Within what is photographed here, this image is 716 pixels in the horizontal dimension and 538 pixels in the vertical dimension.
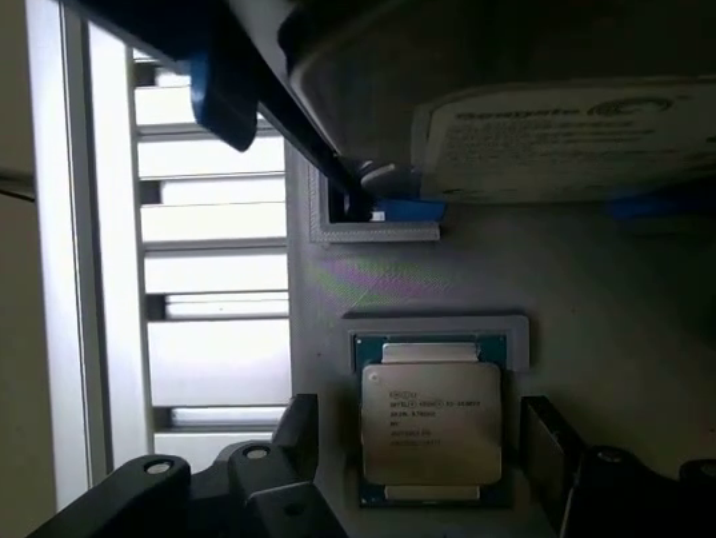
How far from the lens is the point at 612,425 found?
166mm

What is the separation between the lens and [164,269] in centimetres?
18.5

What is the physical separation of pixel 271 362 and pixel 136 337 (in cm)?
4.9

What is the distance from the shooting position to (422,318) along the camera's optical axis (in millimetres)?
162

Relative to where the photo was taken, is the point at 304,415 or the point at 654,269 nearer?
the point at 304,415

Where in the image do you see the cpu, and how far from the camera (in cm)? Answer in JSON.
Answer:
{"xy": [431, 423], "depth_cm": 15.7}

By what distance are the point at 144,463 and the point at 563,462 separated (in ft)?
0.275

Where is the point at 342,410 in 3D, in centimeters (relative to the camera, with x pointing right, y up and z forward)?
(-0.5, -4.6, 17.2)

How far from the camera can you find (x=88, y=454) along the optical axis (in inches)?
7.49

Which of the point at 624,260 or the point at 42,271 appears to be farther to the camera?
the point at 42,271

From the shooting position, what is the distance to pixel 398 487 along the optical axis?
162mm

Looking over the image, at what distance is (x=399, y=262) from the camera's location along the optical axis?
0.169 meters

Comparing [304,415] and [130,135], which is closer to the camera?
[304,415]

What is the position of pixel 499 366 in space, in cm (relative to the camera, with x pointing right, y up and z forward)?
(4.3, -3.0, 15.8)

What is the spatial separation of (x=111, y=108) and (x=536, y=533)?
0.657ft

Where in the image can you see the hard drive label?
[606,132]

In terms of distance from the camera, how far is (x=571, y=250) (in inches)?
6.45

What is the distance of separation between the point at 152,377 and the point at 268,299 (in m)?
0.050

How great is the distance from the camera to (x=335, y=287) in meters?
0.172
